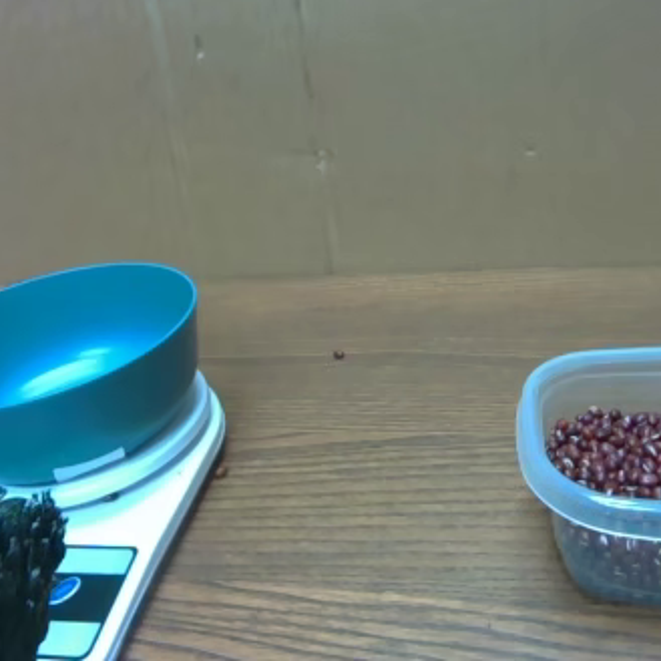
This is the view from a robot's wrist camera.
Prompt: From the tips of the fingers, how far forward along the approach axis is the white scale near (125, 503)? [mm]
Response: 196 millimeters

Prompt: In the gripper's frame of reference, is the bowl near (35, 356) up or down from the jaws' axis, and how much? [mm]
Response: down: 144 millimeters

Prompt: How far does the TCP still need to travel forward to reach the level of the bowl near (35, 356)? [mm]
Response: 302 millimeters

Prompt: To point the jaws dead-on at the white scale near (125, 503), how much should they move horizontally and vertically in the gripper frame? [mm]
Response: left: 137 millimeters and down: 172 millimeters

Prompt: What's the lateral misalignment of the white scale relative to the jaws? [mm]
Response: left: 137 millimeters

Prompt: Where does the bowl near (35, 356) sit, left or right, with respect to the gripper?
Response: left

